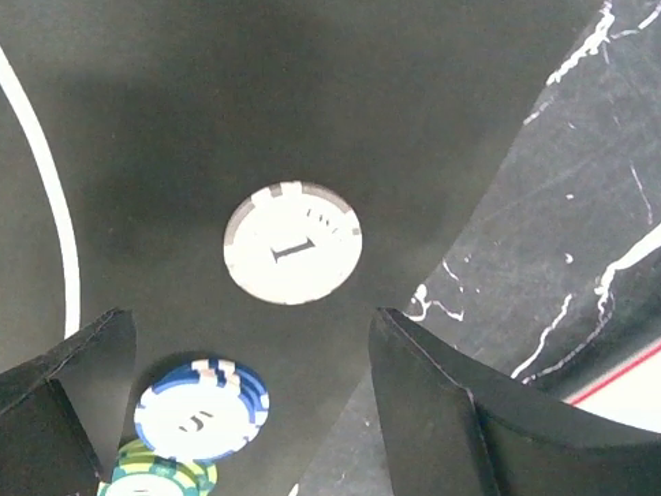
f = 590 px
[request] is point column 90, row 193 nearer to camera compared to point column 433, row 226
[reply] yep
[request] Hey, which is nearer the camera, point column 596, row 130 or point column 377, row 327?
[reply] point column 377, row 327
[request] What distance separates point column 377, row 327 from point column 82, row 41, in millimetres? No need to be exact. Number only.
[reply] 97
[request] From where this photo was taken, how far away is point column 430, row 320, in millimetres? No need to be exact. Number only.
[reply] 199
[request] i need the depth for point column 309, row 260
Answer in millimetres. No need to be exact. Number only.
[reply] 175
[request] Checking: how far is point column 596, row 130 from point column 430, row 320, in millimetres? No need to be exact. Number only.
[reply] 74
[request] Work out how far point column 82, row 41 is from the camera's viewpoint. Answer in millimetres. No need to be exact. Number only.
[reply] 133
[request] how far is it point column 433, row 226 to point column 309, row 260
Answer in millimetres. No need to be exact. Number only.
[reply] 38
